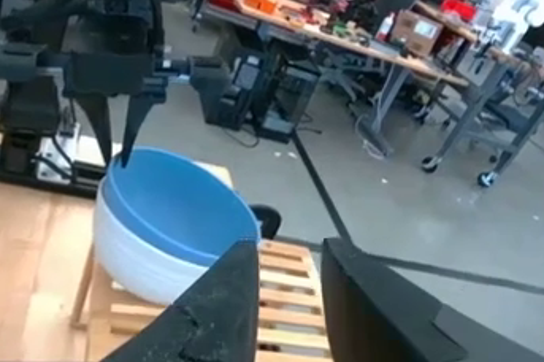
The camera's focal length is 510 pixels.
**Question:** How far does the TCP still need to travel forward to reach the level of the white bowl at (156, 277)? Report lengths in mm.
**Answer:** Approx. 240 millimetres.

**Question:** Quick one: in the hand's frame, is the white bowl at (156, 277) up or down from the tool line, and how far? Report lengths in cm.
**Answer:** Move 15.7 centimetres down.

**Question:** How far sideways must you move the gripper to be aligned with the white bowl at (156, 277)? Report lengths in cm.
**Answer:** I'd say 7.2 centimetres to the left.

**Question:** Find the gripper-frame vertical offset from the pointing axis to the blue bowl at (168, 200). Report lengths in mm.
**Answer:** Move the gripper 149 millimetres down.

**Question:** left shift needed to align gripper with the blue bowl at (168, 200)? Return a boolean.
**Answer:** true

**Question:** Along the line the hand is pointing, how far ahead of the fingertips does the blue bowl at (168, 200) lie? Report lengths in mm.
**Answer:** It's 363 millimetres.

